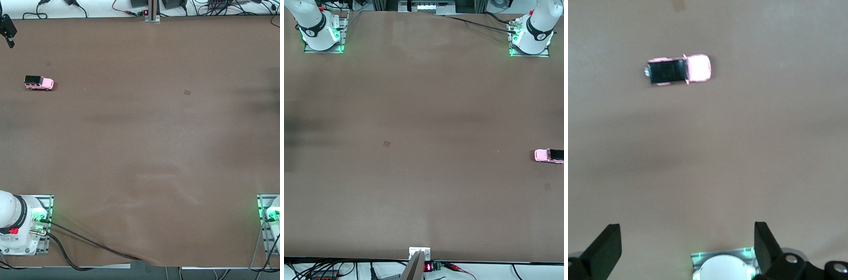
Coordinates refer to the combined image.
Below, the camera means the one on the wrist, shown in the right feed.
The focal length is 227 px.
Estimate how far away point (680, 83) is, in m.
0.497
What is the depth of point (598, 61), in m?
0.481
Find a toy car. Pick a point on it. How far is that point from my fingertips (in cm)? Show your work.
Where the fingertips would meet: at (689, 228), depth: about 16.4 cm
Toy car: at (677, 69), depth: about 45.6 cm
Ahead = object depth - fingertip depth = 45.6 - 16.4 = 29.2 cm
Right of the fingertips: about -4.2 cm
Down from the fingertips: about -20.9 cm
Distance = sqrt(ahead^2 + right^2 + down^2) = sqrt(29.2^2 + (-4.2)^2 + (-20.9)^2) = 36.2 cm
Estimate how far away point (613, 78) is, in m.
0.493
